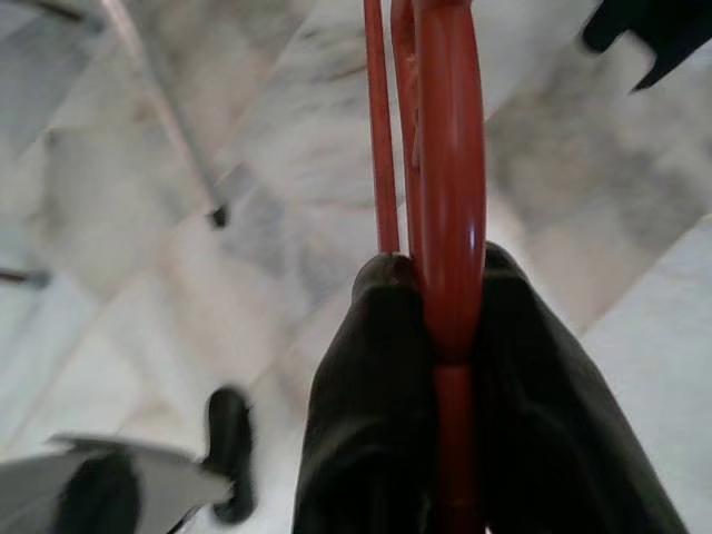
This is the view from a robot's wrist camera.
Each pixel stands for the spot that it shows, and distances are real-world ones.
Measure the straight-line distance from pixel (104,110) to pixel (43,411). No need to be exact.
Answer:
536 mm
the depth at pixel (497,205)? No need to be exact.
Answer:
680 mm
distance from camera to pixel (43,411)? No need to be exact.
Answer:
730 mm
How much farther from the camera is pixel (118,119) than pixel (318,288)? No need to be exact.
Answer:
137 mm
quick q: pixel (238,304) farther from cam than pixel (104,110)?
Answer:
Nope
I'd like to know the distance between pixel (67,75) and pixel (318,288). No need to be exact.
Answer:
658 mm
